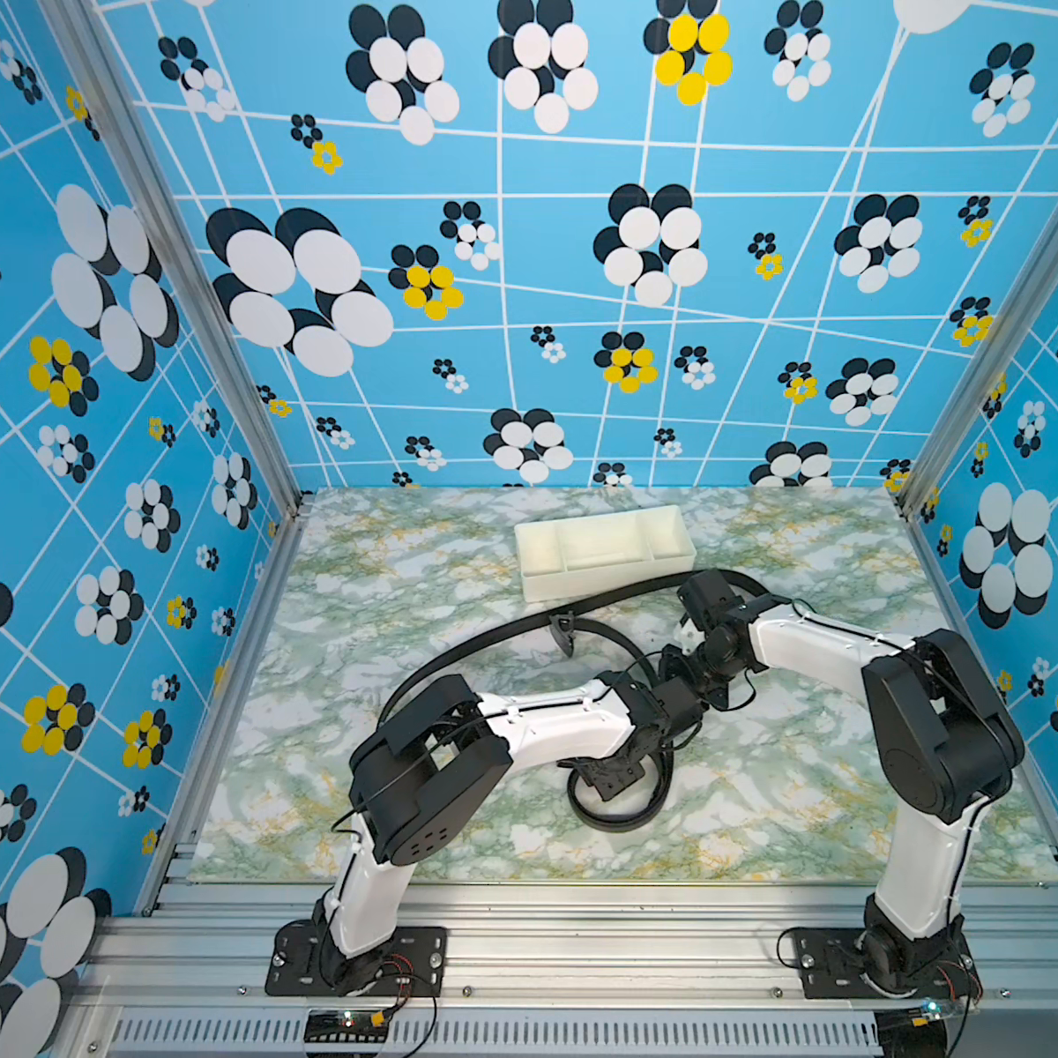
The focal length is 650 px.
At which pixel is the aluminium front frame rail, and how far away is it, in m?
(544, 972), 0.750 m
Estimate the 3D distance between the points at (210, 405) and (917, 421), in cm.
117.4
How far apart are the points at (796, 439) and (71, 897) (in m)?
1.230
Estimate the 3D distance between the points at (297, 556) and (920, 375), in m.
1.102
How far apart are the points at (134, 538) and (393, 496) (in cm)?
47.2
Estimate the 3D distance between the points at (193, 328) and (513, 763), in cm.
84.3
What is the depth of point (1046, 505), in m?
0.925
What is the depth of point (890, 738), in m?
0.532
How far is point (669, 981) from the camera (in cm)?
74.5
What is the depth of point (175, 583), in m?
0.908
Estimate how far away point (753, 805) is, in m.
0.871
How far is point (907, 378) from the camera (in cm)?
106.8
